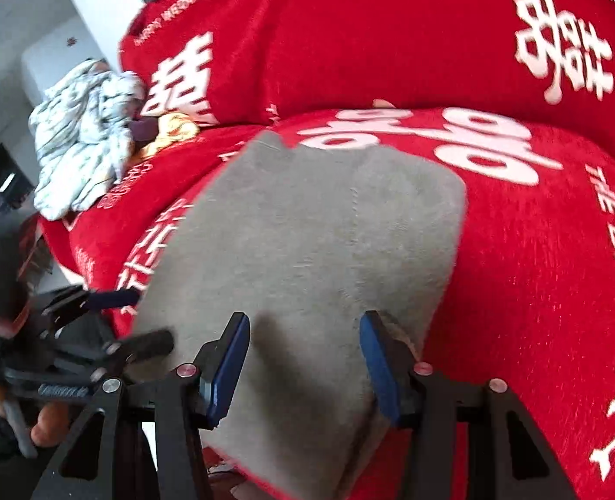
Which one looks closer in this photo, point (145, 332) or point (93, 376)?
point (93, 376)

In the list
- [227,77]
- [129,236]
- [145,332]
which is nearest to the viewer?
[145,332]

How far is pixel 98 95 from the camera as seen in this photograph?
23.77 inches

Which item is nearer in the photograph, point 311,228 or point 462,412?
point 462,412

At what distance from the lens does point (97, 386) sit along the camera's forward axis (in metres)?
0.098

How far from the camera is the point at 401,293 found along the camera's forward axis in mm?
123

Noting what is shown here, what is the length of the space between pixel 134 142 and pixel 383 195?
83.9cm

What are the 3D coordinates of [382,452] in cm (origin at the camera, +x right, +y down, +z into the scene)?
(4.1, 11.1, 11.2)

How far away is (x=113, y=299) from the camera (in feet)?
0.665

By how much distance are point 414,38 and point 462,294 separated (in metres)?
0.372

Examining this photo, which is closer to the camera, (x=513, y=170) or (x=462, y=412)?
(x=462, y=412)

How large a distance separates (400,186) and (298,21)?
42.0 cm

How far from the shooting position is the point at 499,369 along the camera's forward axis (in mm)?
112

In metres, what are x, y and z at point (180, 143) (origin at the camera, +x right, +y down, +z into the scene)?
(-0.362, -0.305, 0.662)

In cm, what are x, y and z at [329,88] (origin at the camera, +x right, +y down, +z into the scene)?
(4.2, -29.8, 42.9)

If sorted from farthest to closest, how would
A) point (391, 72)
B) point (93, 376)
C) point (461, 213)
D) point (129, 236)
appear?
point (129, 236), point (391, 72), point (461, 213), point (93, 376)

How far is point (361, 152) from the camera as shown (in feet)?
0.745

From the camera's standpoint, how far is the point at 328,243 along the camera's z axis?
15.5 centimetres

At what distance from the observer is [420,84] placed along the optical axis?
337mm

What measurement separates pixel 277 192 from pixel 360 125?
24.8 centimetres

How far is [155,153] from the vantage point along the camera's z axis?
0.708m

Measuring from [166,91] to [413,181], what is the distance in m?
0.824

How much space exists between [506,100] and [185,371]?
1.563ft
